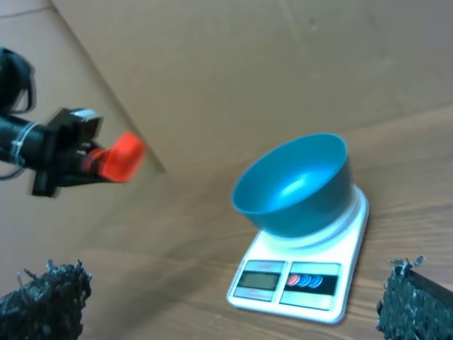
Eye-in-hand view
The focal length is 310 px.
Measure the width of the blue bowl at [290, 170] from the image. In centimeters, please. 13.4 cm
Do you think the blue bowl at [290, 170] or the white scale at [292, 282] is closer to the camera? The white scale
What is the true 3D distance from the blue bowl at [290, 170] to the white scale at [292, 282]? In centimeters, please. 18.0 cm
